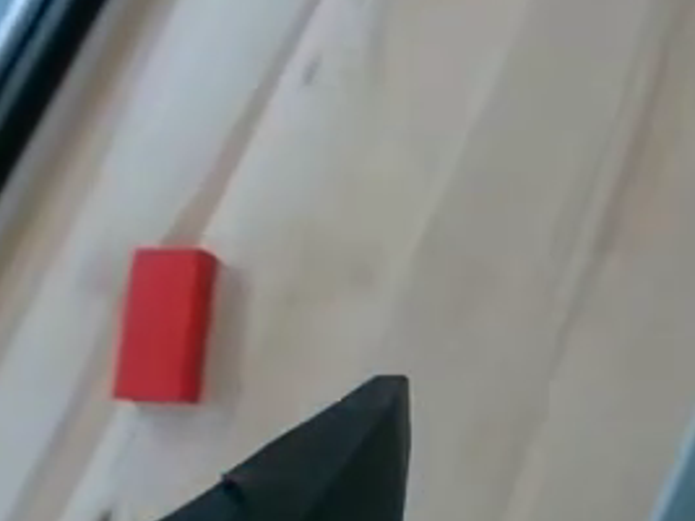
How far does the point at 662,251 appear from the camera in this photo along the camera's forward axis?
1.017 ft

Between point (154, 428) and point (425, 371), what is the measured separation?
0.364ft

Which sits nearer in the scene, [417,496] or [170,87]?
[417,496]

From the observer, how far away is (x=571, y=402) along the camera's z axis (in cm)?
30.7

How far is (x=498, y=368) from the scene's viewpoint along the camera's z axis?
31.8cm

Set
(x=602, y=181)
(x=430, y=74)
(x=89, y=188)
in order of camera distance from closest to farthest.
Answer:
(x=602, y=181) < (x=430, y=74) < (x=89, y=188)

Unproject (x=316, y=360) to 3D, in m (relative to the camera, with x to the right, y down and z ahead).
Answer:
(-0.011, 0.040, 0.341)

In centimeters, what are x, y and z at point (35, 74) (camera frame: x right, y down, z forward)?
(-13.2, -8.1, 39.9)

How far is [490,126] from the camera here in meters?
0.344

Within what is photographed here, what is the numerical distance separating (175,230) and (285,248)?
0.162 feet

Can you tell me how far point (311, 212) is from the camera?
358 millimetres

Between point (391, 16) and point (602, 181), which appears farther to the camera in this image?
point (391, 16)

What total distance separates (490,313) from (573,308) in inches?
1.28

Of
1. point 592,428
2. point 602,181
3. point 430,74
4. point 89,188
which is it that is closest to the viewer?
point 592,428

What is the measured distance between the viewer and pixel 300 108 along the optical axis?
37.2 cm

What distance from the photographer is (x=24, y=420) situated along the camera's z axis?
37.2 cm

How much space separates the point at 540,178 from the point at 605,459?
0.113m

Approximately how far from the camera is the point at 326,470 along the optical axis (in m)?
0.078

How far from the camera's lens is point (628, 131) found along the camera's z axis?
12.83 inches

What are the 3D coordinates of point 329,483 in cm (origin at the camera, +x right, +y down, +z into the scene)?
(-0.1, 1.9, 7.5)

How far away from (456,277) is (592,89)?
9.5 cm

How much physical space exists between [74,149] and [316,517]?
13.97 inches

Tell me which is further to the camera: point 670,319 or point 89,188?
point 89,188
